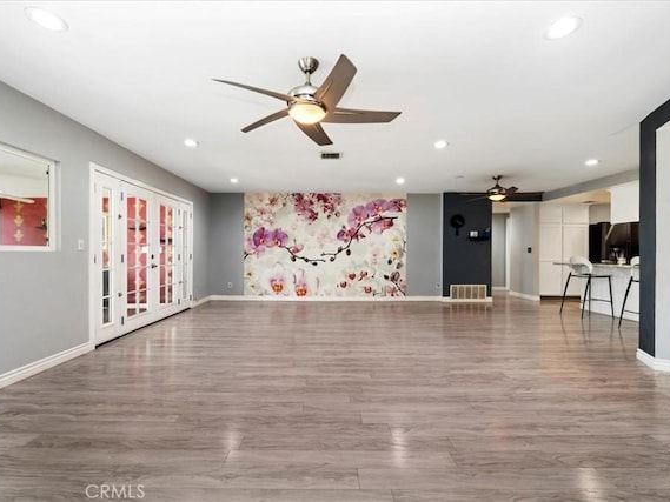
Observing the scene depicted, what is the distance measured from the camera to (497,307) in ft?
23.0

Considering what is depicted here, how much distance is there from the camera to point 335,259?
7.84 metres

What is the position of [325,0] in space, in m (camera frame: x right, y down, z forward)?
(-0.06, -1.38, 1.81)

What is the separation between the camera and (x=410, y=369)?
10.6 feet

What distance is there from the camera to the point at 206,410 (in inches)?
91.7

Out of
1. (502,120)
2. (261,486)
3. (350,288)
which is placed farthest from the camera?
(350,288)

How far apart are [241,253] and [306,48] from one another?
610 centimetres

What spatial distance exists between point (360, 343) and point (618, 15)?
363 centimetres

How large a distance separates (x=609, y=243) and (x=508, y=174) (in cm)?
348

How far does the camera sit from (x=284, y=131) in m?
3.78

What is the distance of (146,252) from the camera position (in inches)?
203

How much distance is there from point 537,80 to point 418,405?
2757 mm

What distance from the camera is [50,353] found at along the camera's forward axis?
316 centimetres

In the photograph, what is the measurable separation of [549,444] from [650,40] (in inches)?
105

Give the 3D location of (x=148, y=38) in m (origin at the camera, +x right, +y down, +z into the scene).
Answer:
(-1.22, -1.40, 2.11)

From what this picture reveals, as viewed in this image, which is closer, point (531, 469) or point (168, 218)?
point (531, 469)

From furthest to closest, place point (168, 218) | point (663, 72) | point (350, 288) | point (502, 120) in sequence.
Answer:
point (350, 288) → point (168, 218) → point (502, 120) → point (663, 72)

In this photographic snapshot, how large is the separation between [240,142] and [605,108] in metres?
3.97

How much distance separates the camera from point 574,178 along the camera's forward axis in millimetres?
6345

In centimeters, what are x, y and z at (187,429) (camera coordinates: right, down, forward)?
(-95, 115, 207)

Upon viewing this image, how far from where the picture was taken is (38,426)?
2082 mm

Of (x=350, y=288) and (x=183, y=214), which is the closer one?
(x=183, y=214)

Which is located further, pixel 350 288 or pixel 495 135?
pixel 350 288
